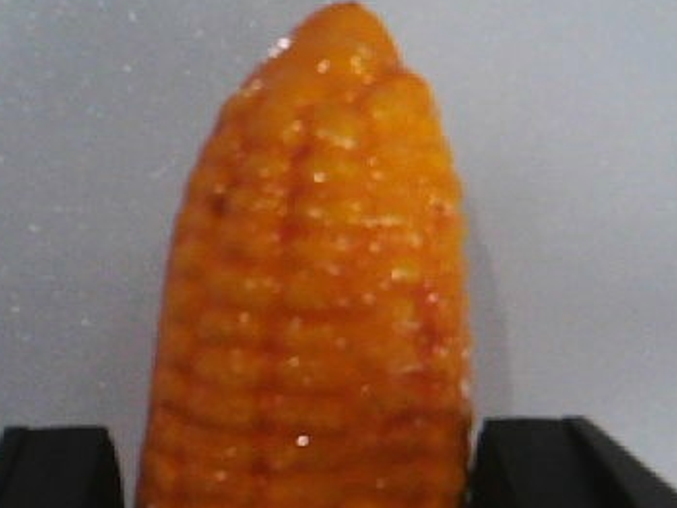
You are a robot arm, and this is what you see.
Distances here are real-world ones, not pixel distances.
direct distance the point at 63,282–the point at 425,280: 2.5 in
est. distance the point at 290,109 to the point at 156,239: 1.8 in
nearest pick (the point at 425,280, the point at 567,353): The point at 425,280
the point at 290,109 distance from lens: 4.2 in
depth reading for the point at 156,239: 5.7 in
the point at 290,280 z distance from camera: 4.0 in
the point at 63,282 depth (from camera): 5.7 in
